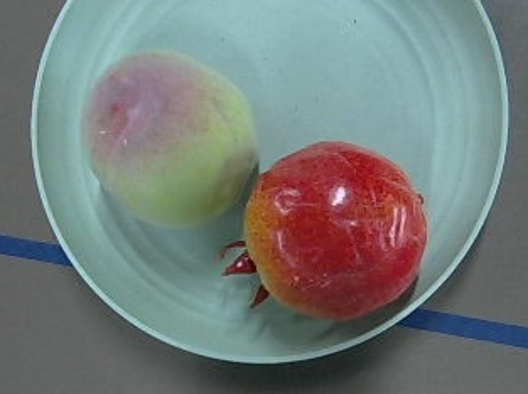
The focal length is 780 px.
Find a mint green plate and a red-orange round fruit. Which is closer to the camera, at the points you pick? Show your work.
Mint green plate: pixel (323, 26), depth ≈ 38.7 cm
Red-orange round fruit: pixel (336, 228), depth ≈ 31.3 cm
Comparison: 31.3 < 38.7
Closer to the camera: red-orange round fruit
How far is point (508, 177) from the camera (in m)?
0.38
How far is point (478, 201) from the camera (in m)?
0.36
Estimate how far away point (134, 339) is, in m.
0.41
